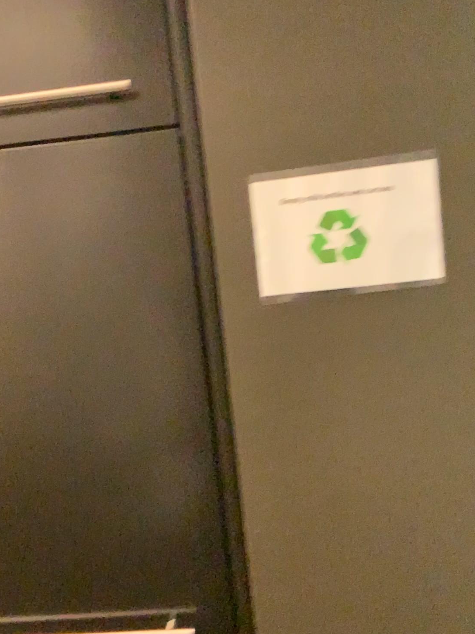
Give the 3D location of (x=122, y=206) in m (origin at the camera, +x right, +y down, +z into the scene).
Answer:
(-0.14, -0.13, 0.82)

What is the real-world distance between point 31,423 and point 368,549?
0.45 m

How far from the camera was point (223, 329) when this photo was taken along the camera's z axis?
83 centimetres

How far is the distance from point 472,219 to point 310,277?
195 mm

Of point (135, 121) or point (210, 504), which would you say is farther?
point (210, 504)

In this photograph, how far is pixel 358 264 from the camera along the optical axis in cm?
81

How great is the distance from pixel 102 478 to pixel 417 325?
0.43 m

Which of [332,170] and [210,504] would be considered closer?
[332,170]

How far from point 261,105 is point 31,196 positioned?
0.29 m

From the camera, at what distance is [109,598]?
877 mm

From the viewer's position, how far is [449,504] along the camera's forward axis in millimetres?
840

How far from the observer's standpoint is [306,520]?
854 mm

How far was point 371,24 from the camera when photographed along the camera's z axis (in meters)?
0.78

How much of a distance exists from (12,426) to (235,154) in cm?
44

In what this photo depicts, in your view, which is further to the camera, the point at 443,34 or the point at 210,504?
the point at 210,504

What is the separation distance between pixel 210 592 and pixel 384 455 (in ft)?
0.93

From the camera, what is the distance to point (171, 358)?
32.9 inches

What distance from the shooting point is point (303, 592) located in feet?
2.83

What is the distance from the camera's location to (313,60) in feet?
2.58

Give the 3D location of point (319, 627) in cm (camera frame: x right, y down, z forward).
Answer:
(10, 39, 87)

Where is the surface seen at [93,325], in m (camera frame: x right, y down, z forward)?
(-0.18, 0.01, 0.84)
